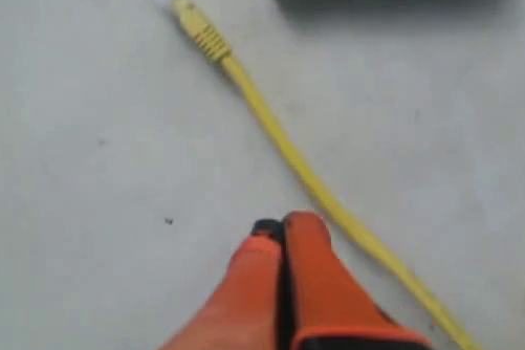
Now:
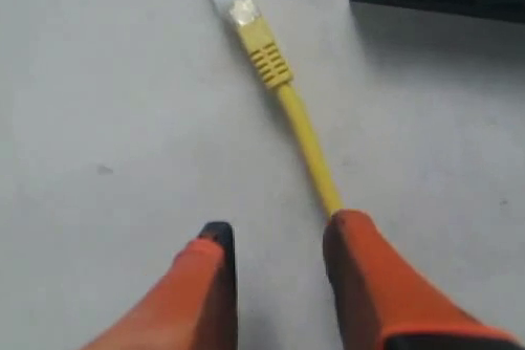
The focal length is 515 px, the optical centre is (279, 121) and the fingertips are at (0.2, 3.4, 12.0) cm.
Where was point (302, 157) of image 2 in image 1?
[252, 112]
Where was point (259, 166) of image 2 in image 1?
[220, 122]
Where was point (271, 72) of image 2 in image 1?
[213, 49]
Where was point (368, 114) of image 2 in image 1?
[300, 68]
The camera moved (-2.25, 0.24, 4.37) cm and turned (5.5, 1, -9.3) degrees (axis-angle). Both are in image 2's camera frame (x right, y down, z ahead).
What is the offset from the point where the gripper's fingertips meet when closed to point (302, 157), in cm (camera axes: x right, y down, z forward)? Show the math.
Match in image 1: (252, 112)
Lens distortion: small
With the camera's turn undone = (252, 112) rotated by (-5.5, -1, 9.3) degrees = (241, 156)
Disparity in x = 241 - 302 = -61 px
Pixels from centre = 241 - 279 = -38 px
Depth = (focal length * move right - pixels from centre * move ahead) / disparity = (515 * (-2.25) - (-38) * 4.37) / (-61) = (-1158.75 - (-166.06)) / (-61) = -992.69 / (-61) = 16.3 cm
Right of the camera = (x - centre x) * depth / focal length = (302 - 279) * 16.3 / 515 = 0.7 cm
Down from the camera = (y - centre y) * depth / focal length = (157 - 121) * 16.3 / 515 = 1.1 cm
From the fingertips = (right, down, depth) - fingertips = (0.7, 1.1, 16.3) - (0.2, 3.4, 12.0) = (0.5, -2.3, 4.3) cm
If I closed now, would that point be between the fingertips? no
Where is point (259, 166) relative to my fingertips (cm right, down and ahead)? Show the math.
Match in image 1: (220, 122)
Lens distortion: small
With the camera's turn undone = (220, 122) rotated by (-5.5, -1, 9.3) degrees = (207, 161)
Disparity in x = 207 - 259 = -52 px
Pixels from centre = 207 - 279 = -72 px
Depth = (focal length * move right - pixels from centre * move ahead) / disparity = (515 * (-2.25) - (-72) * 4.37) / (-52) = (-1158.75 - (-314.64)) / (-52) = -844.11 / (-52) = 16.2 cm
Right of the camera = (x - centre x) * depth / focal length = (259 - 279) * 16.2 / 515 = -0.6 cm
Down from the camera = (y - centre y) * depth / focal length = (166 - 121) * 16.2 / 515 = 1.4 cm
From the fingertips = (right, down, depth) - fingertips = (-0.6, 1.4, 16.2) - (0.2, 3.4, 12.0) = (-0.8, -2.0, 4.2) cm
If I closed now, would that point be between the fingertips? no
